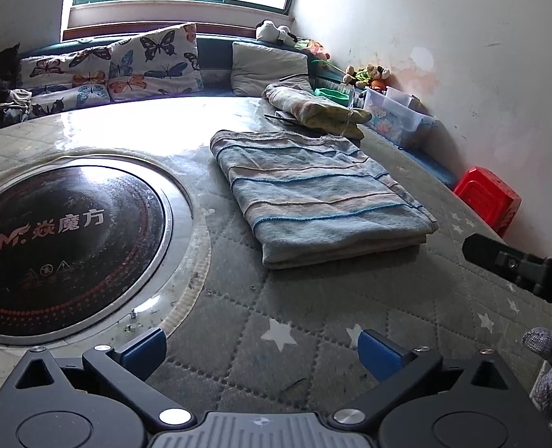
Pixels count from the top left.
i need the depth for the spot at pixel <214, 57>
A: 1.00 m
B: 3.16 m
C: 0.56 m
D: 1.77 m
D
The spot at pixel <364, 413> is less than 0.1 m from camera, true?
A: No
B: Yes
B
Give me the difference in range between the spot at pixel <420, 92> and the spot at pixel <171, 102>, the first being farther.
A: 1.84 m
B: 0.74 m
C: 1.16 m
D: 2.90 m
C
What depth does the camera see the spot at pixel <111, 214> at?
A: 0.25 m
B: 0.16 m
A
